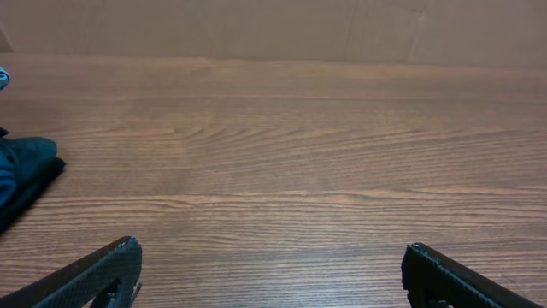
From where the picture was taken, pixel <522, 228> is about 0.298 m away.
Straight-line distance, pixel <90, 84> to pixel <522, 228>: 0.637 m.
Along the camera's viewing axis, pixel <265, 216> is 0.288 m out.
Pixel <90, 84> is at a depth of 0.465 m.
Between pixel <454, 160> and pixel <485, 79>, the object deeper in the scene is pixel <485, 79>.
